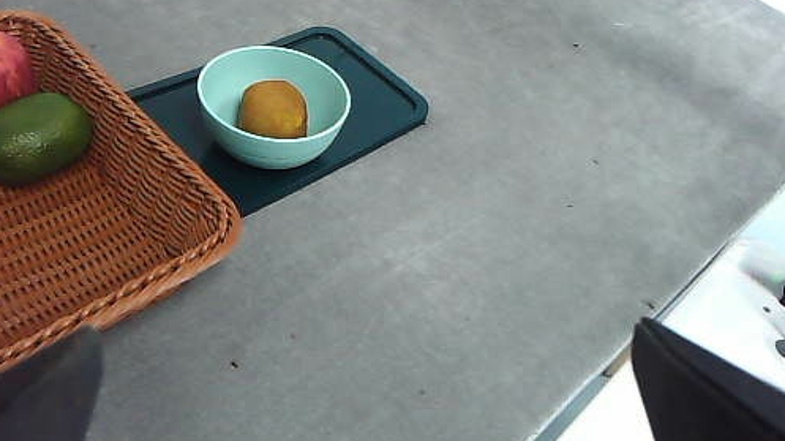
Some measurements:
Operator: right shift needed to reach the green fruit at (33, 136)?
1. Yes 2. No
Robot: 2.
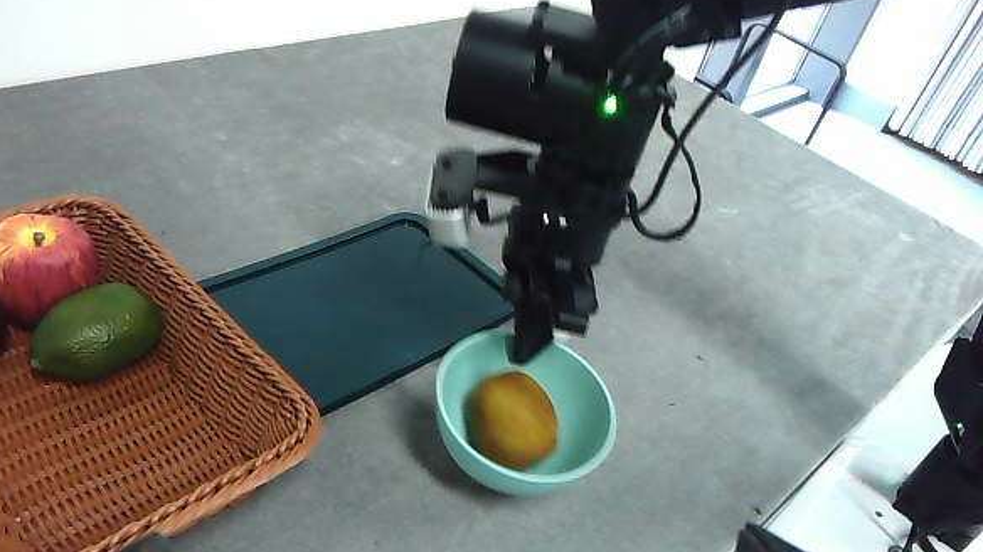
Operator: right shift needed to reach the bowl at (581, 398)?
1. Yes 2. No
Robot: 1.
